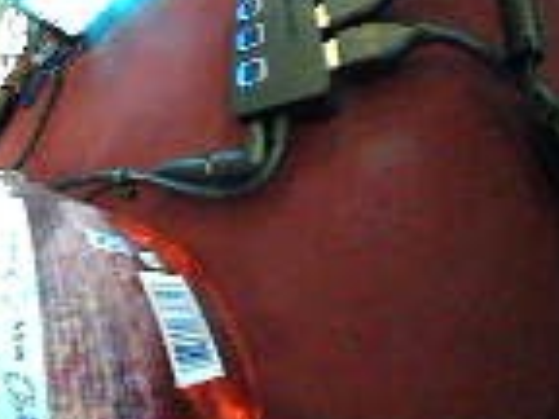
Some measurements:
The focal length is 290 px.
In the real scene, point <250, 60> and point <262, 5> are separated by 27 mm, point to point.
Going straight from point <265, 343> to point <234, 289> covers 21 mm.
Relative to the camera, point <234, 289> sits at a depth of 103 mm.
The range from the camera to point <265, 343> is 95 mm.
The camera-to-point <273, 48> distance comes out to 97 mm.
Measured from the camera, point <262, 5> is 101 mm away.
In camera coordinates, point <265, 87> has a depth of 95 mm.
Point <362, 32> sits 85 mm from the camera.
